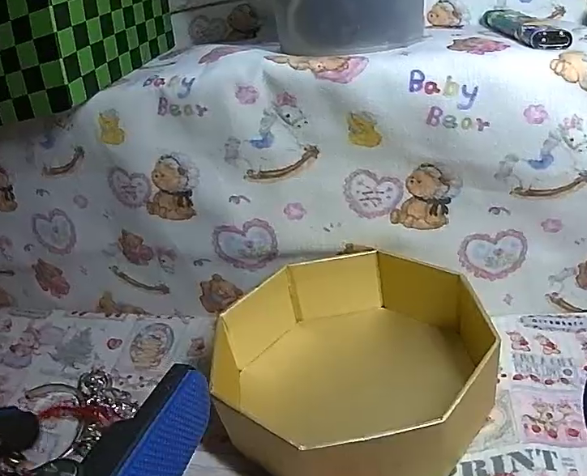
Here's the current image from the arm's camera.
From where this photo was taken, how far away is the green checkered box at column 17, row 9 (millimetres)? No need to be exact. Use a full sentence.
The green checkered box at column 17, row 9 lies at roughly 196 mm from the camera.

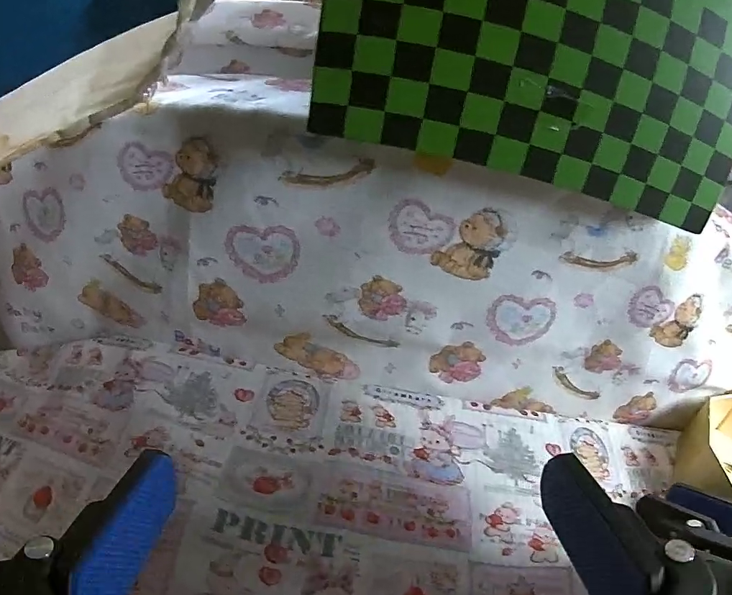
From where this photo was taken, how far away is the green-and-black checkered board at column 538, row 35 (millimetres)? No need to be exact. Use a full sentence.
The green-and-black checkered board at column 538, row 35 lies at roughly 119 mm from the camera.

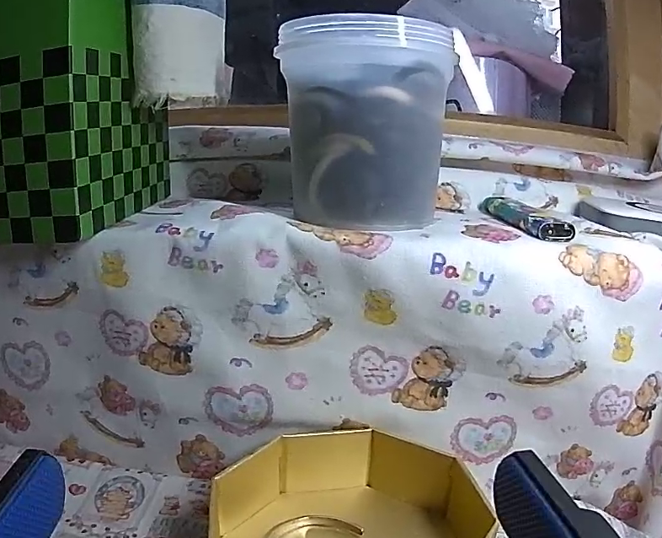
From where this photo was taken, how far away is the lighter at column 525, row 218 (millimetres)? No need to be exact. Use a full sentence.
The lighter at column 525, row 218 lies at roughly 263 mm from the camera.

